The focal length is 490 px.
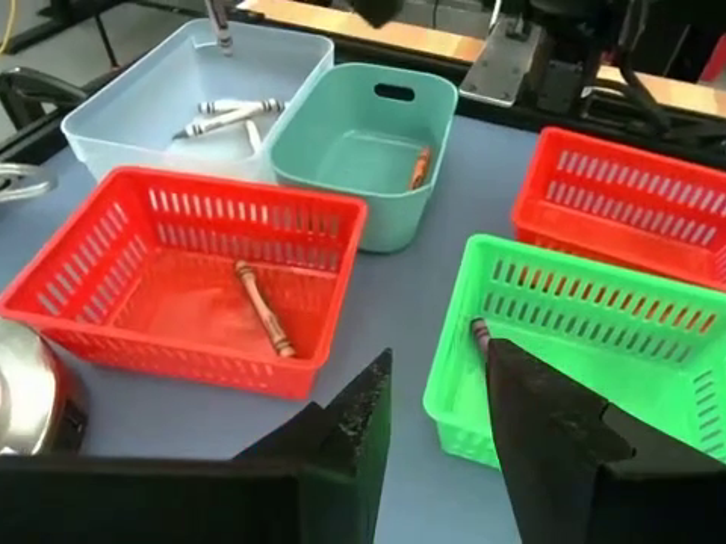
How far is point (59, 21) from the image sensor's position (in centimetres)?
230.1

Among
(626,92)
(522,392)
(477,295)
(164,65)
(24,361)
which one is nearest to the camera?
(522,392)

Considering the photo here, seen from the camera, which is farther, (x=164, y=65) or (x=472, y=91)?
(x=472, y=91)

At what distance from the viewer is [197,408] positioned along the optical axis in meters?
0.252

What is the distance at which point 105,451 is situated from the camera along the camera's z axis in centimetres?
23.6

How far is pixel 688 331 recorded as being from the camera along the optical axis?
25.3cm

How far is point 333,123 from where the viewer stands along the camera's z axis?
39.7 cm

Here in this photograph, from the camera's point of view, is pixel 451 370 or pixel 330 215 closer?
pixel 451 370

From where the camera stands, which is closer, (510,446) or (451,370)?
(510,446)

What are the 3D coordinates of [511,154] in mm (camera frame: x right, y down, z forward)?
(125, -99, 408)

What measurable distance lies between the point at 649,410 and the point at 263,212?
24.1cm

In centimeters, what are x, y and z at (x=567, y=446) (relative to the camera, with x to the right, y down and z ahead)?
(2.8, 2.4, 6.4)

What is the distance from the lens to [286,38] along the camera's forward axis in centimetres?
40.6

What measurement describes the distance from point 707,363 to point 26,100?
1.717ft

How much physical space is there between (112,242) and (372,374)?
252 mm

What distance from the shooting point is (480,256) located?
0.264 meters

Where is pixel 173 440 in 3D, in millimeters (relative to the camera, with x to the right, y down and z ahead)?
(-92, 82, 241)

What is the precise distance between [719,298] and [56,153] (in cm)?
45.6

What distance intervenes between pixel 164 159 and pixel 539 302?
0.759 feet

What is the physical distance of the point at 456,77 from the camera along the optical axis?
48.6 cm

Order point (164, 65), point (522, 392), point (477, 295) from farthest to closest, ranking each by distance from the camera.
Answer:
1. point (164, 65)
2. point (477, 295)
3. point (522, 392)

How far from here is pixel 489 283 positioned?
27.5 centimetres

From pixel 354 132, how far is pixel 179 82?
0.485ft
